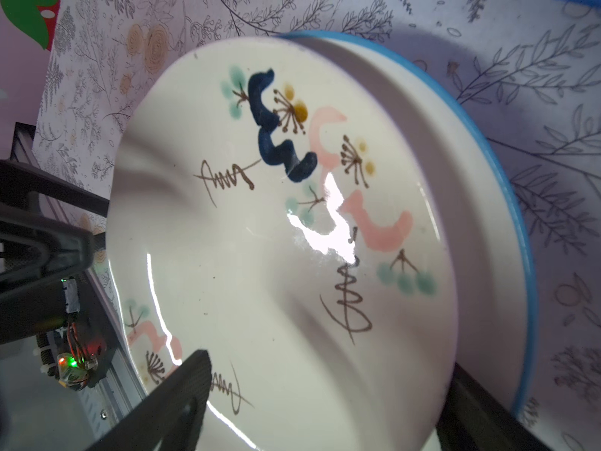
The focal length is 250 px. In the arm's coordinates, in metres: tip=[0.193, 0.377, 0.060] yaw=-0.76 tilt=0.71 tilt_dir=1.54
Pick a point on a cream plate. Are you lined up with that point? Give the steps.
Cream plate: at (280, 258)
Going straight down, the gripper lands at: (337, 346)
Offset right in the picture: about -0.030 m
Offset up in the picture: about 0.034 m
Picture right, in the arm's axes = (cos(yaw), sin(yaw)) = (cos(-0.76), sin(-0.76)) = (0.725, -0.689)
Picture up, in the arm's axes = (-sin(yaw), cos(yaw)) = (0.689, 0.725)
Move = offset right * picture right + offset up * picture up = -0.030 * (0.725, -0.689) + 0.034 * (0.689, 0.725) = (0.002, 0.045) m
Goal = tip + move = (0.193, 0.377) + (0.002, 0.045) = (0.195, 0.422) m
Distance to move = sqrt(0.002^2 + 0.045^2) = 0.045 m
Lined up (within 0.02 m)? 0.045 >= 0.02, so no
